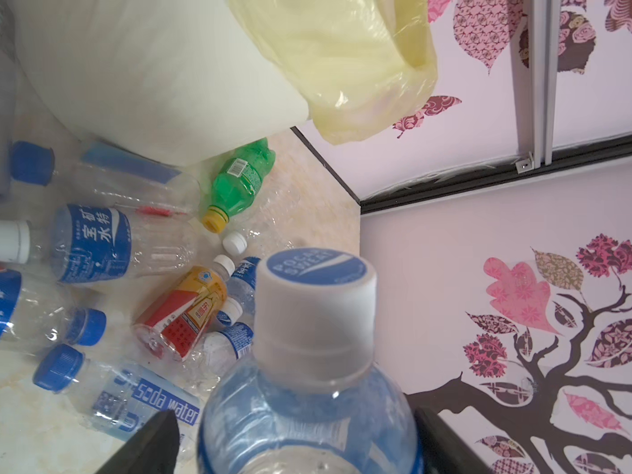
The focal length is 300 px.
If I exchange the positions of the amber-red labelled bottle @ [184, 312] and the plastic bottles @ [89, 244], which way does the amber-red labelled bottle @ [184, 312] travel in this photo, right or left?
Answer:
left
If you counted objects on each side of the photo's vertical midline, which side's count, left or right, would include the plastic bottles @ [89, 244]?
Answer:
left
